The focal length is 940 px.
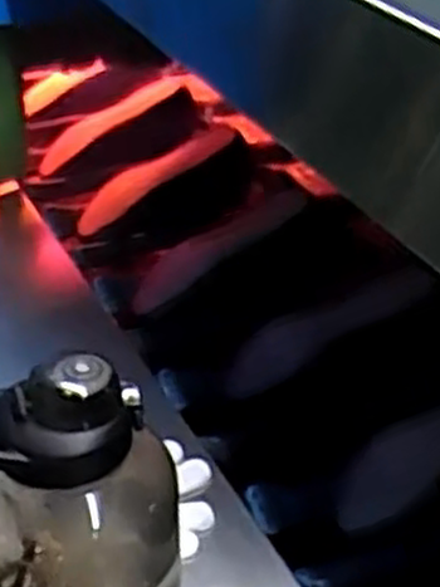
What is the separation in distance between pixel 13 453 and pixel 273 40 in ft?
1.057

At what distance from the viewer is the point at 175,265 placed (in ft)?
3.424

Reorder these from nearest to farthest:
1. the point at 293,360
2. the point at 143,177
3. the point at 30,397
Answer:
the point at 30,397 → the point at 293,360 → the point at 143,177

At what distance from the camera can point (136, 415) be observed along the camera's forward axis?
1.718 ft

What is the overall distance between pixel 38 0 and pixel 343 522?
563 mm

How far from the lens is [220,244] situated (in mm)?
1049

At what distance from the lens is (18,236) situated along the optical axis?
1073 millimetres

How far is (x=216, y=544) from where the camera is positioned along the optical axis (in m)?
0.690

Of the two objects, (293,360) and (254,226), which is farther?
(254,226)

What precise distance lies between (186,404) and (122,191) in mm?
345

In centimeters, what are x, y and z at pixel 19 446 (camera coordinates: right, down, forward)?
(-10.5, 8.1, 49.8)

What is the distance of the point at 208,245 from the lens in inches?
41.36

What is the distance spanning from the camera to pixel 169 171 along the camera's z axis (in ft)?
3.823

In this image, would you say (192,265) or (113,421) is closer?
(113,421)

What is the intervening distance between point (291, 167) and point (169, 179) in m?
0.199

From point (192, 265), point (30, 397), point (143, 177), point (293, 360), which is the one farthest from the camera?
point (143, 177)

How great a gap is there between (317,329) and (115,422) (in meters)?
0.440

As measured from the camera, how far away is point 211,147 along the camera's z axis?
3.834 ft

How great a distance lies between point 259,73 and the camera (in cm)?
68.6

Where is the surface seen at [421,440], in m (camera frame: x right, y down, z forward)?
(0.171, 0.124, 0.780)

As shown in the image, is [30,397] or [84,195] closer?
[30,397]

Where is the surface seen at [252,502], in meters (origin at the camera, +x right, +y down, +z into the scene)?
(0.027, 0.176, 0.783)

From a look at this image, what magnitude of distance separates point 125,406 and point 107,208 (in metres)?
0.657
